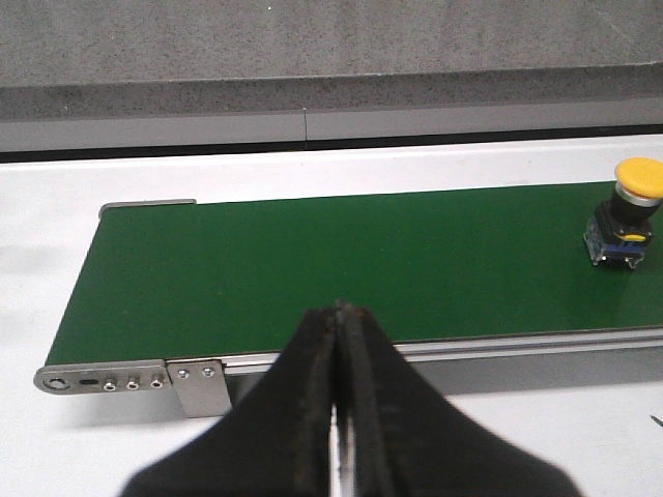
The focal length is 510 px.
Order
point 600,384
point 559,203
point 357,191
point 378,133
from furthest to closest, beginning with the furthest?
point 378,133
point 357,191
point 559,203
point 600,384

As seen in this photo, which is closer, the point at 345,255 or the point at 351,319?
the point at 351,319

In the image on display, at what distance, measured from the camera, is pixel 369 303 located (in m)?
0.35

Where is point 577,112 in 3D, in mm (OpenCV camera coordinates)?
(285, -132, 594)

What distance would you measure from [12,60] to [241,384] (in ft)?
1.48

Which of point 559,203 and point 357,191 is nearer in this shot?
point 559,203

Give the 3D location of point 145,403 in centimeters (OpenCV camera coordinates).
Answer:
(-13.5, 12.9, 37.1)

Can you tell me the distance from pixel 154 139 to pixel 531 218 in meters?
0.41

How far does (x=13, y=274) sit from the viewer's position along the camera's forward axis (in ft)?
1.51

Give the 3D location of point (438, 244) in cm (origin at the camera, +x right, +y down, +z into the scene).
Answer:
(8.2, 1.5, 38.9)

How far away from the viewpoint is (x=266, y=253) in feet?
1.26

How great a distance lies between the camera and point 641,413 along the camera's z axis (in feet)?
1.18

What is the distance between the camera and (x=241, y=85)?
532 millimetres

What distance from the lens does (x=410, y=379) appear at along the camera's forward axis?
0.274 ft

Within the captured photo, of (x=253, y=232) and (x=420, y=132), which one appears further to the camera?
(x=420, y=132)

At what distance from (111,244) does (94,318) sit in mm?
70

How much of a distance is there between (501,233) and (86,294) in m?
0.31

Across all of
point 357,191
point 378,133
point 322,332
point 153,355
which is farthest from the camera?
point 378,133

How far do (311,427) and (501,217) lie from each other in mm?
368

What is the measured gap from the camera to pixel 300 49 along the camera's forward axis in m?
0.58

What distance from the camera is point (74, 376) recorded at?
0.32 m

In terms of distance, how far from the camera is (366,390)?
8.1 centimetres
